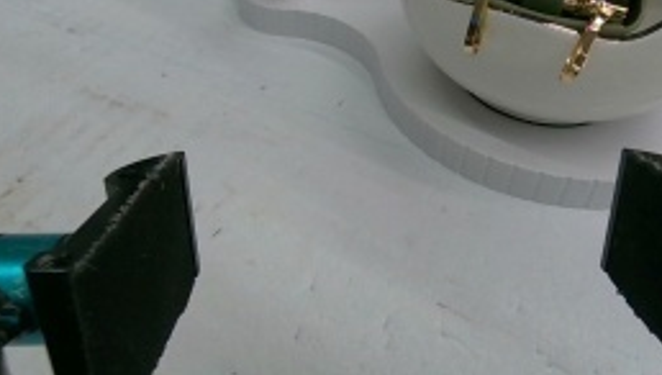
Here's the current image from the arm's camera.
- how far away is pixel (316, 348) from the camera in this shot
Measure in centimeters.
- Somewhere near 17.2 cm.
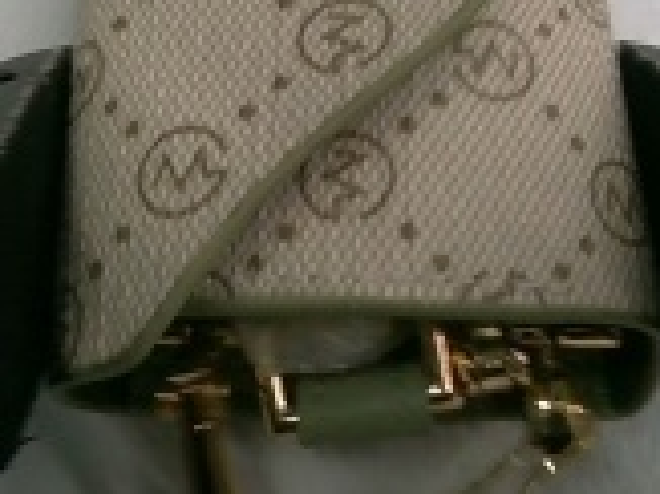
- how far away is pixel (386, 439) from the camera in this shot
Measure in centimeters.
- Somewhere near 9.7 cm.
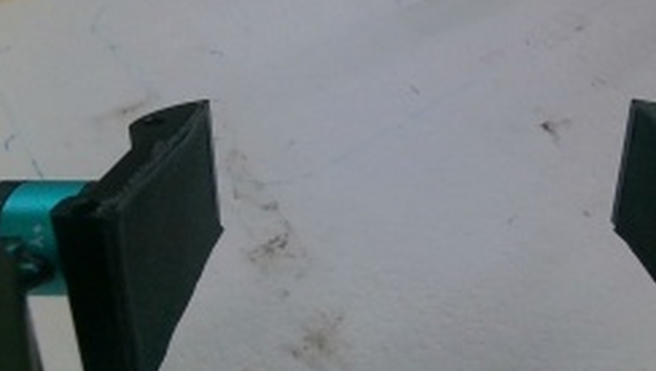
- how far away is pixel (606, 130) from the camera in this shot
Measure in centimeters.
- Somewhere near 22.7 cm.
